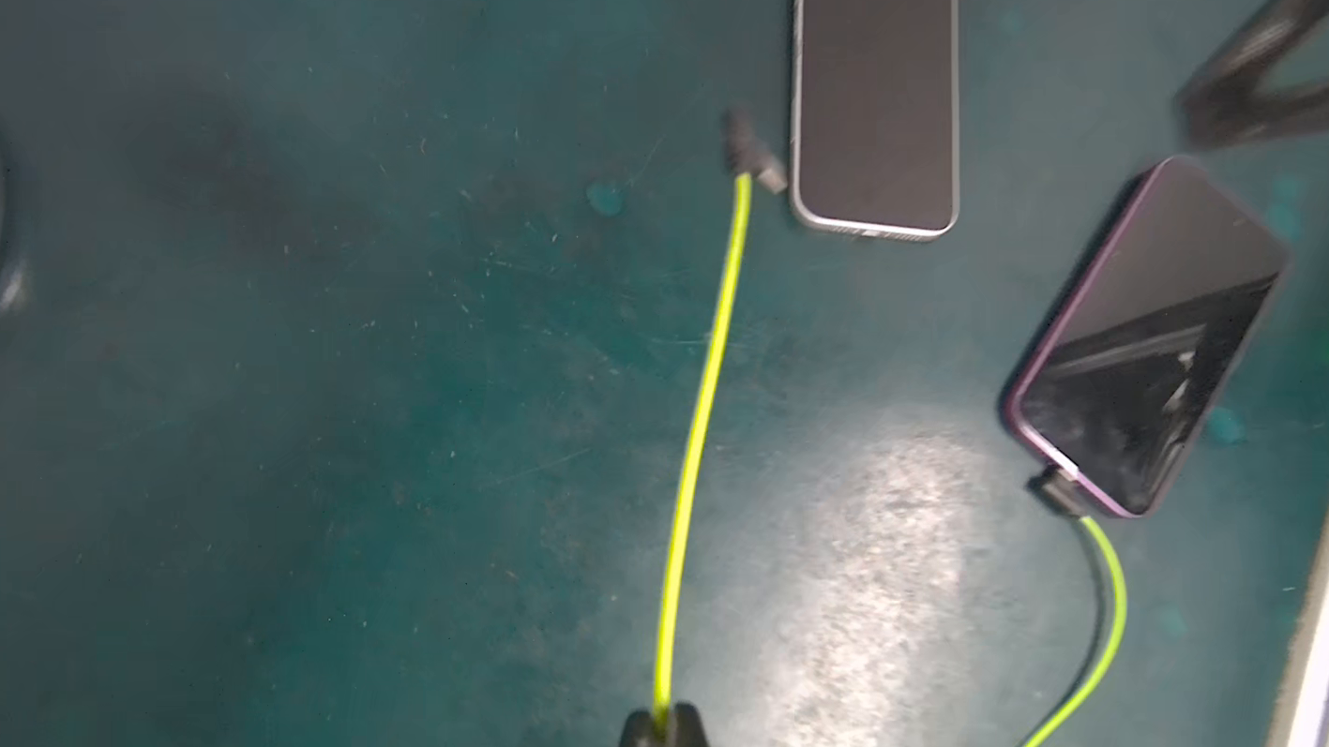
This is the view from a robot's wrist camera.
[request] The purple-edged phone — depth? Tell me briefly.
[reply] Roughly 27.3 cm from the viewpoint.
[request] Ignore everything else; how wide is the purple-edged phone? Tell me briefly.
[reply] 7.9 cm, roughly.
